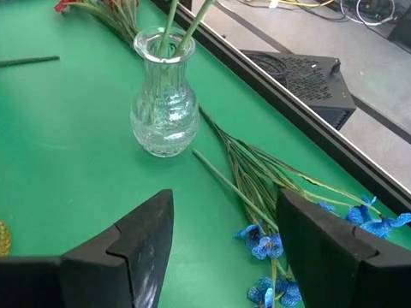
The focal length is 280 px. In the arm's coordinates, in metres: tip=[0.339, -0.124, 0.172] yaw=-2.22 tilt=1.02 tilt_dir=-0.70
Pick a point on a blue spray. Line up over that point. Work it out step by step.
Blue spray: pixel (266, 244)
Where the gripper would land: (198, 295)
Gap right in the picture ~ 0.060 m
Gap up in the picture ~ 0.039 m
Picture right, in the arm's axes = (cos(yaw), sin(yaw)) = (cos(-2.22), sin(-2.22)) = (-0.605, -0.797)
Picture up, in the arm's axes = (-sin(yaw), cos(yaw)) = (0.797, -0.605)
Move = gap right * picture right + gap up * picture up = 0.060 * (-0.605, -0.797) + 0.039 * (0.797, -0.605) = (-0.005, -0.071) m
New position = tip + move = (0.339, -0.124) + (-0.005, -0.071) = (0.334, -0.195) m
Length of the move = sqrt((-0.005)**2 + (-0.071)**2) = 0.071 m
Lined up to begin with (within 0.02 m)? 0.071 >= 0.02, so no
